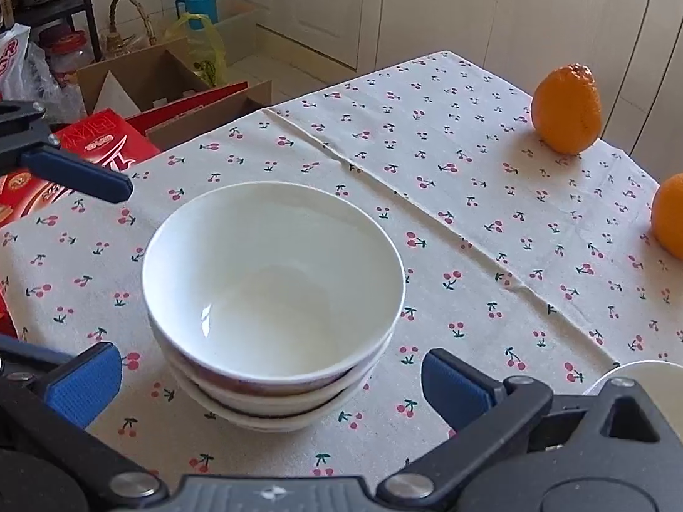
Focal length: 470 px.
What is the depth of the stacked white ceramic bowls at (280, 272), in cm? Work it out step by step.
Physical size ≈ 11.2 cm
Endpoints: (206, 409), (324, 191)
Size in pixels = sqrt((324 - 206)^2 + (409 - 191)^2) = 248 px
Distance from the camera = focal length * physical size / size in pixels = 470 * 11.2 / 248 = 21.2 cm
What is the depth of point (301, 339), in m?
0.210
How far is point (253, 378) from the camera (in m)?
0.152
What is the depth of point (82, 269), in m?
0.312
